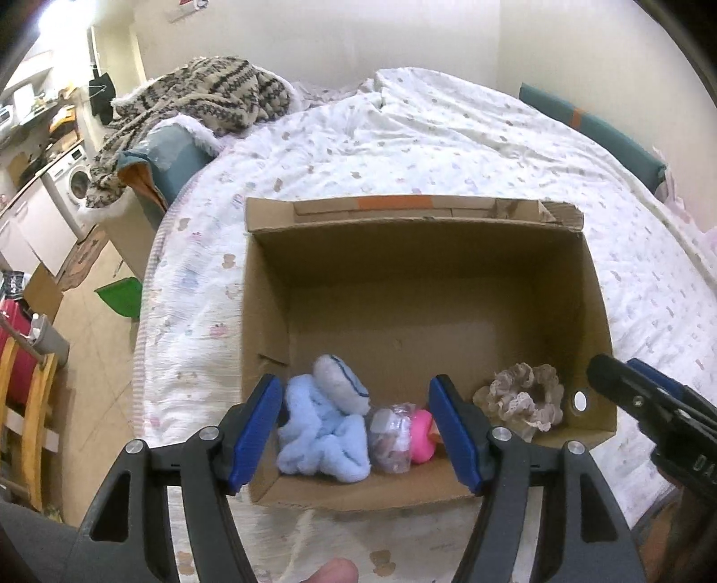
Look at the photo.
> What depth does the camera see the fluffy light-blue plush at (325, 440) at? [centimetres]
18.0 cm
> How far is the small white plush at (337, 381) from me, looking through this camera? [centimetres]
19.6 cm
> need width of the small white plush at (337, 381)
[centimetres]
2.7 cm
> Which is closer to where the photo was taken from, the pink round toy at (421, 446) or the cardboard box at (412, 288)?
the pink round toy
